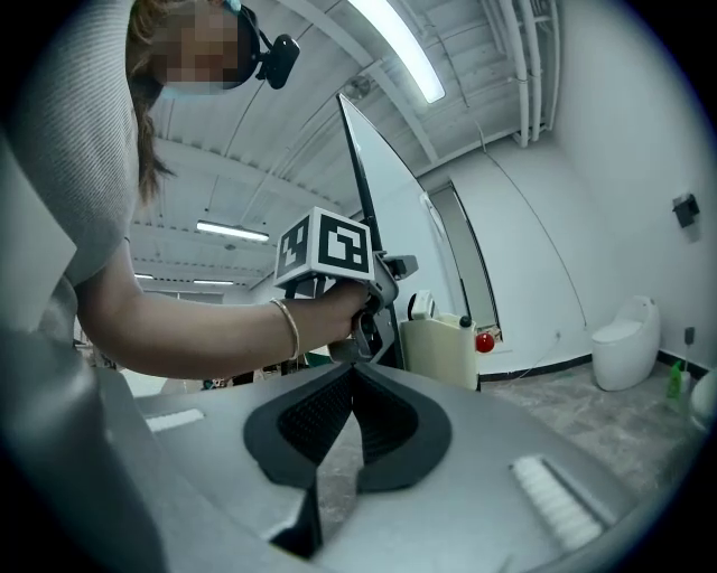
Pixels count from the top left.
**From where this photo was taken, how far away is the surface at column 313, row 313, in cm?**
15.2 cm

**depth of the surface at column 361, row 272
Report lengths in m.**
0.152 m

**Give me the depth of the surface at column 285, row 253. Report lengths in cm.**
15.8 cm

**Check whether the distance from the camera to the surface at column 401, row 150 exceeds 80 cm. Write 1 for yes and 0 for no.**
1

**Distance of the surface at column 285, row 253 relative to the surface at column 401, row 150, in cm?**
221.8 cm

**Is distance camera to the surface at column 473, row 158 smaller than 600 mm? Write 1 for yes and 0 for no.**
0

